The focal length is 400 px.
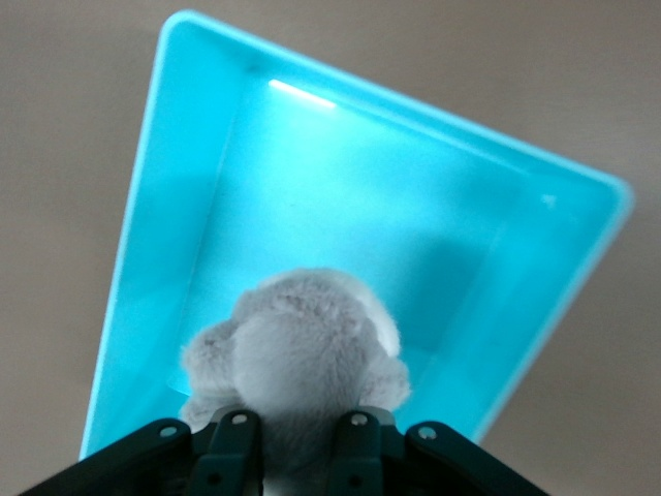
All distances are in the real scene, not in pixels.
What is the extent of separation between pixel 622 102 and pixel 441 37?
0.129 metres

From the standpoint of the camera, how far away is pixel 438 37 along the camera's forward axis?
0.264 m

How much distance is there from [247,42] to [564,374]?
1.127 ft

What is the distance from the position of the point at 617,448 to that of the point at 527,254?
9.07 inches

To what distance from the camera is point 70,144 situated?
0.312m

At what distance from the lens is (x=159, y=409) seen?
356mm

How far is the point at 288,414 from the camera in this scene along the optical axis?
0.390 ft

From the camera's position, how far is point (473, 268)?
12.38 inches

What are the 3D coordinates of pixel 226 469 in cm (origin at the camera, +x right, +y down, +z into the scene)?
(-2.4, 4.8, 8.8)

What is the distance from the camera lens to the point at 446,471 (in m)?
0.097

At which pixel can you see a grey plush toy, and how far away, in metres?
(297, 347), 0.125 metres

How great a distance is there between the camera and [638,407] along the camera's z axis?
338mm

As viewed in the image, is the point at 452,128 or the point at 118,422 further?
the point at 118,422

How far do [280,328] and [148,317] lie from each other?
199 millimetres

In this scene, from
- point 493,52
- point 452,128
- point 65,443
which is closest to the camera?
point 452,128

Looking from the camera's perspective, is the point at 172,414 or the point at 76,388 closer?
the point at 172,414

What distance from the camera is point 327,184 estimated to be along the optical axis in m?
0.304

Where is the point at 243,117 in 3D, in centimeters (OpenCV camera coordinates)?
(-6.7, -10.0, 29.4)
